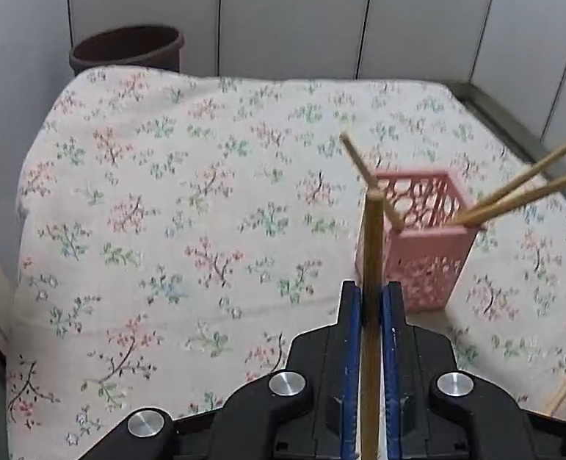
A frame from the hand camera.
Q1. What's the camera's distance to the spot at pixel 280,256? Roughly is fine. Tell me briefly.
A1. Close to 0.41 m.

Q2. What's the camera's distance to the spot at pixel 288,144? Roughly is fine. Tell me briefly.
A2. Close to 0.54 m.

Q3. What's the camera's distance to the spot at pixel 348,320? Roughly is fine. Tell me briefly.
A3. Close to 0.10 m.

